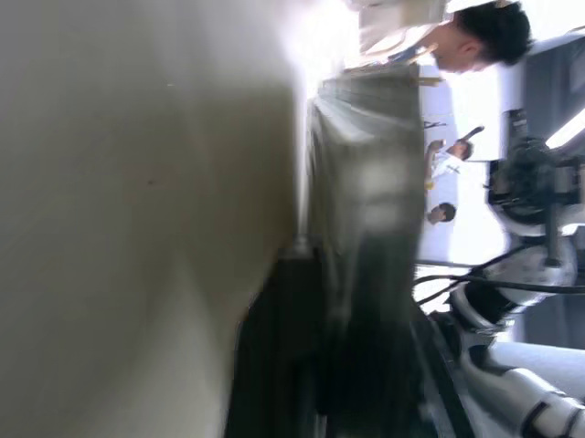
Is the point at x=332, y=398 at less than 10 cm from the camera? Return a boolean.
True
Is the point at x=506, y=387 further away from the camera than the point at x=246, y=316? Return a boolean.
True
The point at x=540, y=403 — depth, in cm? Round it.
32 cm
